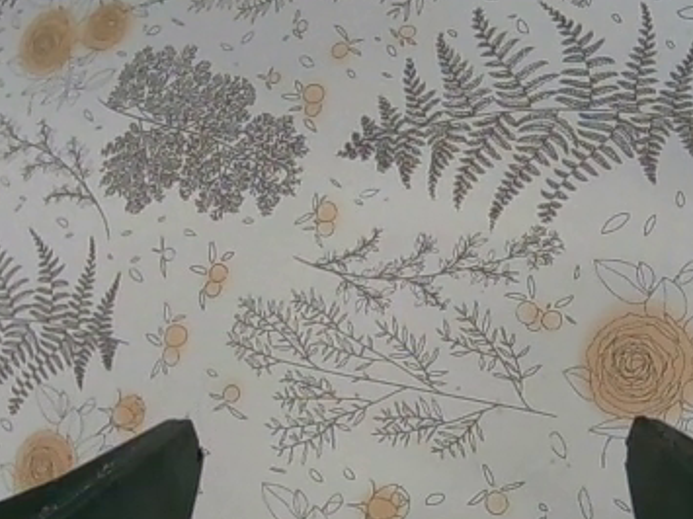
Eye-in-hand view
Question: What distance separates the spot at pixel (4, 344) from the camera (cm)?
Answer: 42 cm

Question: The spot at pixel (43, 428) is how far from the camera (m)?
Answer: 0.40 m

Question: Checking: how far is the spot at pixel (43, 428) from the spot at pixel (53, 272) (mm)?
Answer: 82 mm

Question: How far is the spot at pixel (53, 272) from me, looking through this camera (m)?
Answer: 0.42 m

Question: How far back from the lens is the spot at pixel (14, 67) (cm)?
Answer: 47 cm

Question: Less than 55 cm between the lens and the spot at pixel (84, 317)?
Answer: yes

